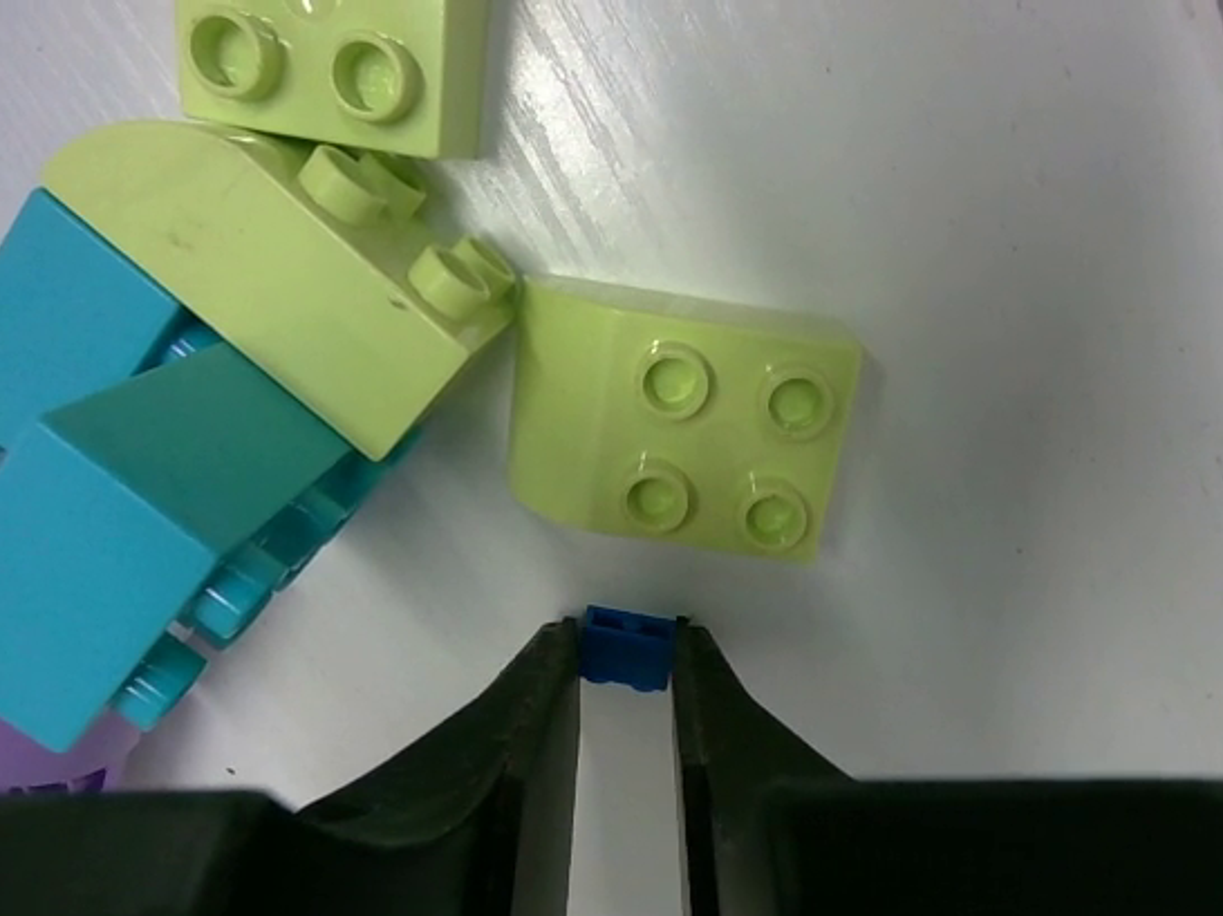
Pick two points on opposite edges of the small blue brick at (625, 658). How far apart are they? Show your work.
Actual size ≈ 1.2 cm
Endpoints: (621, 684), (633, 613)
Size in the image = sqrt((633 - 621)^2 + (684 - 613)^2) = 72 px
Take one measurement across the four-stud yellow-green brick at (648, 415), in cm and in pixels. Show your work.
Actual size ≈ 4.7 cm
Endpoints: (513, 394), (840, 446)
Size in the image = sqrt((840 - 513)^2 + (446 - 394)^2) = 331 px
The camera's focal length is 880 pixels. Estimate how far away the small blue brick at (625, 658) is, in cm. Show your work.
Depth = focal length * actual size / size in the image = 880 * 1.2 / 72 = 14.7 cm
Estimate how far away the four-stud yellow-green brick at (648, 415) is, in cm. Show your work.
Depth = focal length * actual size / size in the image = 880 * 4.7 / 331 = 12.5 cm
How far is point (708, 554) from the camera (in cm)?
14.3
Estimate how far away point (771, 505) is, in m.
0.120
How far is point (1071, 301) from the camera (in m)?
0.125
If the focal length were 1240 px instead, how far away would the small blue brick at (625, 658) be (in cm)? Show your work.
Depth = focal length * actual size / size in the image = 1240 * 1.2 / 72 = 20.7 cm
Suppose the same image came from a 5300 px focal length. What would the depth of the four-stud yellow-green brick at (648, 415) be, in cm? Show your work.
Depth = focal length * actual size / size in the image = 5300 * 4.7 / 331 = 75.3 cm
